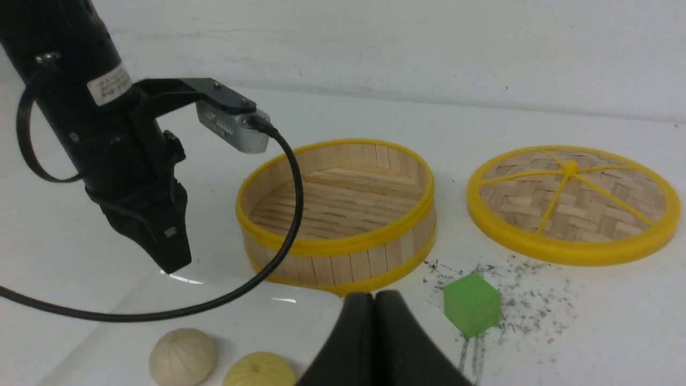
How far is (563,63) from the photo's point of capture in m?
0.736

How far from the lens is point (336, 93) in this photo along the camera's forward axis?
0.937 metres

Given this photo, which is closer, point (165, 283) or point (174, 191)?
point (174, 191)

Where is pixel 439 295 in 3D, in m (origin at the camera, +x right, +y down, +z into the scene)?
(0.081, 0.088, 0.460)

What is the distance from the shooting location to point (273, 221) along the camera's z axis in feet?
1.781

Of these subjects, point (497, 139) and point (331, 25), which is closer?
point (497, 139)

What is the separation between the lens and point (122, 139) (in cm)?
30.2

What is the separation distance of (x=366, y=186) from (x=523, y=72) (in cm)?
35.7

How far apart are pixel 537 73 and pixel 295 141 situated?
39.3 cm

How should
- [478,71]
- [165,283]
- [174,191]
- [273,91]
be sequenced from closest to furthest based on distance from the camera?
[174,191]
[165,283]
[478,71]
[273,91]

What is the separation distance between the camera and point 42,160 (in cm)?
85.4

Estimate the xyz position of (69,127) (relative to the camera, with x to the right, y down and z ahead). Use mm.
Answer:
(-165, -43, 284)

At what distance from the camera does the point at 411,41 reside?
816mm

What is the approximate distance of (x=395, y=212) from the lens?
53.4 centimetres

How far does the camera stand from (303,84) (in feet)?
3.141

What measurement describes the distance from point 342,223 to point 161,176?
235mm

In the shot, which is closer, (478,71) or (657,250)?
(657,250)

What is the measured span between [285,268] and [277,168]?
16.6cm

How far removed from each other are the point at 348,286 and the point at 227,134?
0.203 metres

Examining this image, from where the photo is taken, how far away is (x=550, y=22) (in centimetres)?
71.3

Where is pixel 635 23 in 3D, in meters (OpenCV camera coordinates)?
(0.385, -0.244, 0.666)

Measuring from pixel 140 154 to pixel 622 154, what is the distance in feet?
1.933

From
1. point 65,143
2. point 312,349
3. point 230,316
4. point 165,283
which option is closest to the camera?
point 65,143
